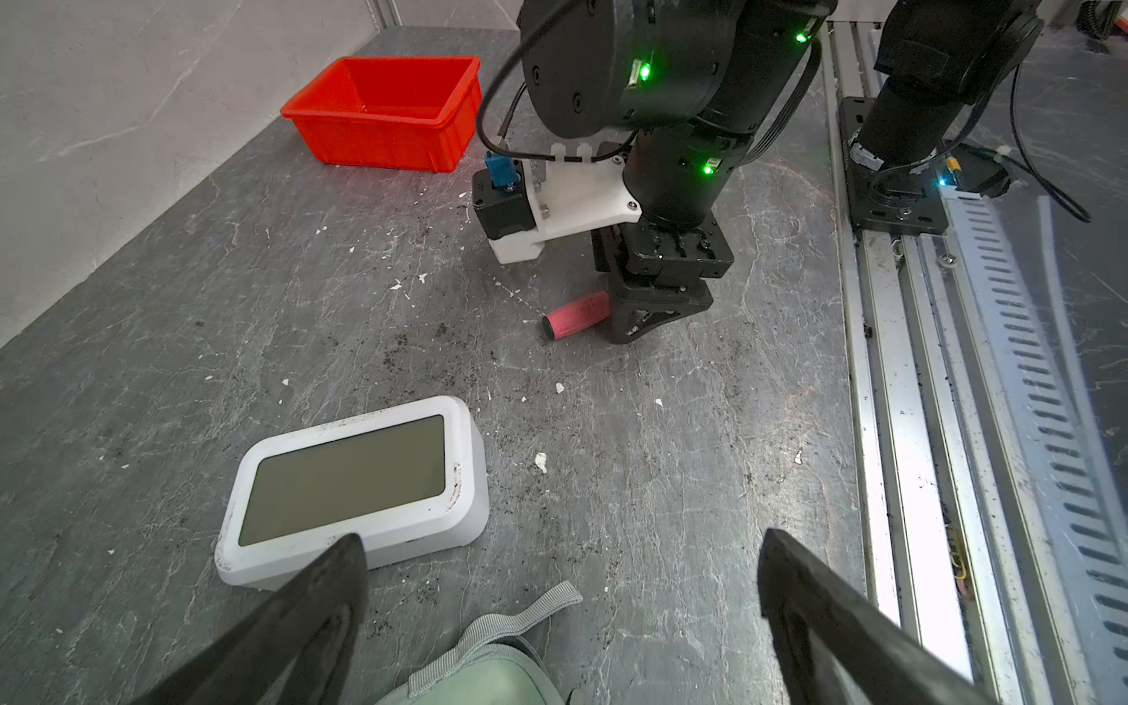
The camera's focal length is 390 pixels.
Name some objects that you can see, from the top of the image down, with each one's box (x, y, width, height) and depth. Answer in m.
red plastic bin: [281, 56, 200, 116]; 0.513 m
white digital clock: [214, 396, 275, 193]; 0.221 m

